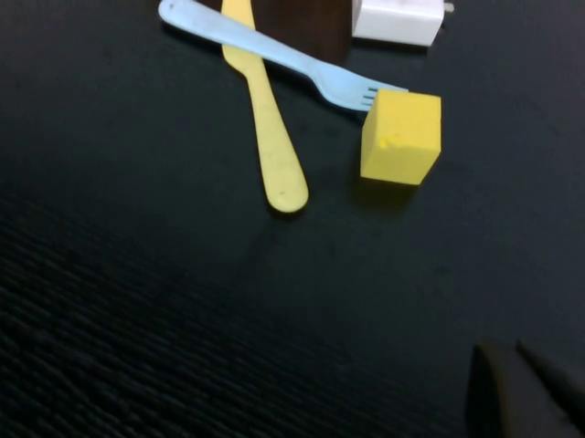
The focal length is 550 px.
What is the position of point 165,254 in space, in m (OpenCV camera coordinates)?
(-0.065, 0.012, 0.287)

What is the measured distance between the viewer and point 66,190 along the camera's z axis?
0.295 metres

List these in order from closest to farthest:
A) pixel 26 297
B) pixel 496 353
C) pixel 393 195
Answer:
pixel 496 353 → pixel 26 297 → pixel 393 195

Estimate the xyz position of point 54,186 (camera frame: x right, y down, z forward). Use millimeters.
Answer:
(-125, -23, 295)

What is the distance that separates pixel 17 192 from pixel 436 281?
226 mm

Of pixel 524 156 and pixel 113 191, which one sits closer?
pixel 113 191

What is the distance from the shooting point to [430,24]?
13.84 inches

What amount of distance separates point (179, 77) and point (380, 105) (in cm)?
12.3

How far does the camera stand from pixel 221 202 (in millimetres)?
303

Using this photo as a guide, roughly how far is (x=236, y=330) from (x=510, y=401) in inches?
7.73

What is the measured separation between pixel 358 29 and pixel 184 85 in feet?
0.388

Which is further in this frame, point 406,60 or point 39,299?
point 406,60

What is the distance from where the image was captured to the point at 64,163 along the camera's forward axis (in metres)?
0.301

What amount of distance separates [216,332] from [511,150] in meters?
0.212

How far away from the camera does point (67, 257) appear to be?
0.918 feet

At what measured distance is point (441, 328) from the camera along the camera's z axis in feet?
0.951

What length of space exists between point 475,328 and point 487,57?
0.189 metres

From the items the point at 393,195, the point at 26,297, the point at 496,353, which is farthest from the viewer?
the point at 393,195

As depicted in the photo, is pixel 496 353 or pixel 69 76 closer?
pixel 496 353

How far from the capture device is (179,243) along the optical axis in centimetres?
29.1

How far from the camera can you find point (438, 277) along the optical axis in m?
0.302

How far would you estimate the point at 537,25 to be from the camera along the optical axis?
0.393 m

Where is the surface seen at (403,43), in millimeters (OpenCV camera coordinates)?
(75, -124, 369)
